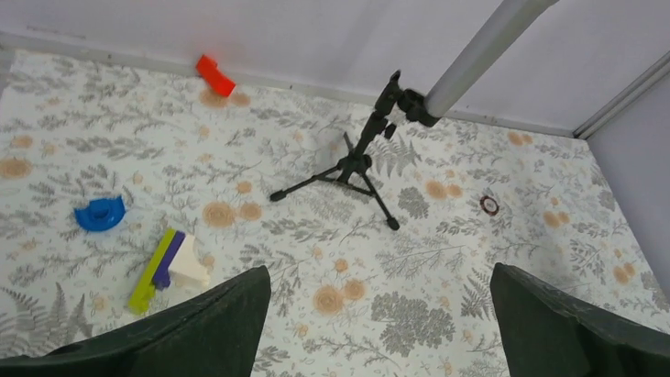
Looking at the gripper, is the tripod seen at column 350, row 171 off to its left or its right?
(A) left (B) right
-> (A) left
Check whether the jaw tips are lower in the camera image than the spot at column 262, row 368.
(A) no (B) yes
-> (A) no
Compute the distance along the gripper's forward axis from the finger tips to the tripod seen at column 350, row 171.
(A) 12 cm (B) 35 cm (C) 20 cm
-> (B) 35 cm
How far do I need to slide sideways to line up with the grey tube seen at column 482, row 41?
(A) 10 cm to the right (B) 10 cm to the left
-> (A) 10 cm to the right
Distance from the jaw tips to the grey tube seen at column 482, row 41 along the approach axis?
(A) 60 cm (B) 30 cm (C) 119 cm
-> (B) 30 cm
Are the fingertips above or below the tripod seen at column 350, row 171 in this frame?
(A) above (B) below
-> (B) below
